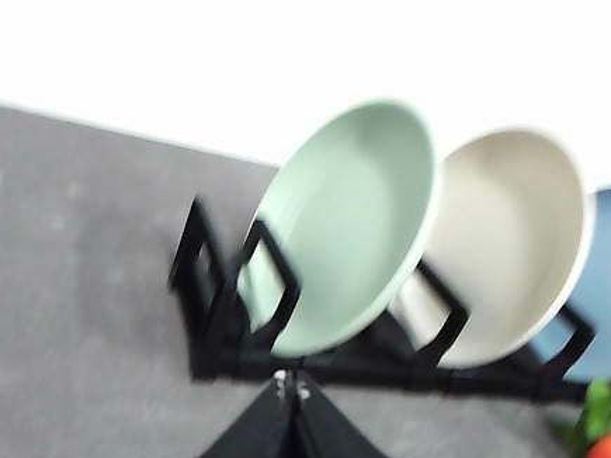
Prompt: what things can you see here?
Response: green, cream and blue plates, a black rack, a gripper, something red and green

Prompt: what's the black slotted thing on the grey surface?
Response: a dish rack

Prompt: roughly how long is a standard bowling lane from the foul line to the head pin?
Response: it's about 18 metres, or 60 feet.

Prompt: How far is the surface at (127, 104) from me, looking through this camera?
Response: about 0.771m

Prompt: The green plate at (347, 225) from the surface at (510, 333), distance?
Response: about 0.144m

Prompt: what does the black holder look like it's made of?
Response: it looks like it's made of black plastic or coated metal.

